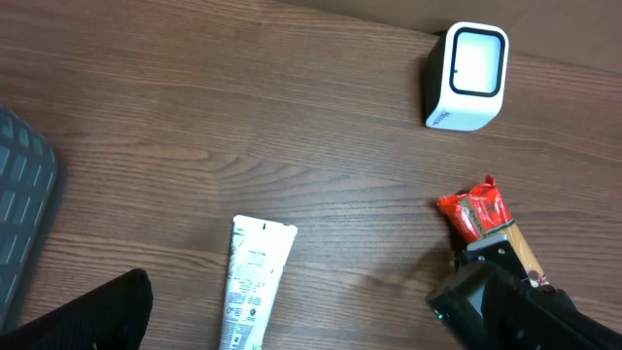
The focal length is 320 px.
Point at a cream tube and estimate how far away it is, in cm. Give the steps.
Pixel: (262, 239)
Edge pixels: (226, 282), (277, 287)
Size in pixels = √((277 - 226)² + (287 - 282)²) = 51 px
Physical size ≈ 5.7 cm
Distance from the camera = focal length × physical size / size in pixels = 320 × 5.7 / 51 = 35.8 cm
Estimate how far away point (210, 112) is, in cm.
41.9
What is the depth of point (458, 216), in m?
0.386
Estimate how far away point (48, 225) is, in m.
0.355
